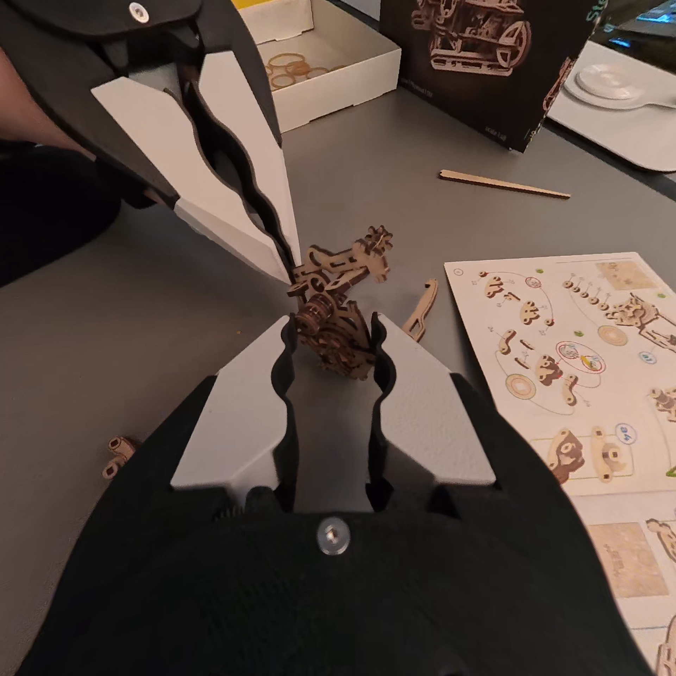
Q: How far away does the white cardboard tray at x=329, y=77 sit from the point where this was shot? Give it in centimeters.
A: Approximately 26.4 cm.
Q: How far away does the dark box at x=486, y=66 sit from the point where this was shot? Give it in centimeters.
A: Approximately 23.7 cm.
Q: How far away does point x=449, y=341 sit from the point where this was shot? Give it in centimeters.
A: Approximately 18.0 cm.
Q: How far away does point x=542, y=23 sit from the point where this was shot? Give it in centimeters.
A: Approximately 19.7 cm.
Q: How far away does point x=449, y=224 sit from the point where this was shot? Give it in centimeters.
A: Approximately 22.4 cm.
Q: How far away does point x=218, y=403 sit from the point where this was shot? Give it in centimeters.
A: Approximately 8.2 cm.
